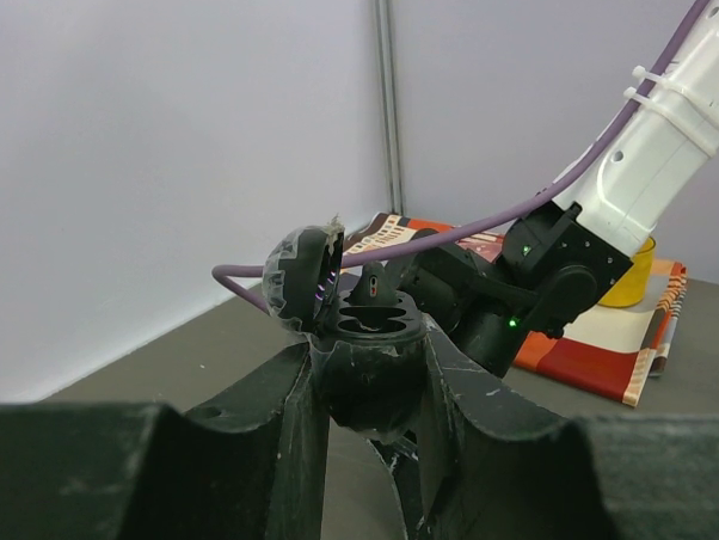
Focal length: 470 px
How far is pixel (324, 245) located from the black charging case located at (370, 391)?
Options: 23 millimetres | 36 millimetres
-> 36 millimetres
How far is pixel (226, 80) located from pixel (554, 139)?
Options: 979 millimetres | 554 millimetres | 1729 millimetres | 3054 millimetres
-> 554 millimetres
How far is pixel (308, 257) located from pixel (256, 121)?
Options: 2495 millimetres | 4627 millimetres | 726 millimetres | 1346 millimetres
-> 726 millimetres
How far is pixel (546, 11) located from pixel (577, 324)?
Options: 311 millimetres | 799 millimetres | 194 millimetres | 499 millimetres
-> 499 millimetres
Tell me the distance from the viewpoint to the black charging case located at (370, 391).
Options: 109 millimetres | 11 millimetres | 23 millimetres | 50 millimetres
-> 109 millimetres
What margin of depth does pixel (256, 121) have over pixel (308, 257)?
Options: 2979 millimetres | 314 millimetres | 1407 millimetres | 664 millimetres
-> 664 millimetres
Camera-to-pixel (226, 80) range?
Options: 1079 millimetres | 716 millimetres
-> 716 millimetres
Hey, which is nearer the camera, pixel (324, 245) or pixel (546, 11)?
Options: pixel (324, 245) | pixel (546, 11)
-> pixel (324, 245)
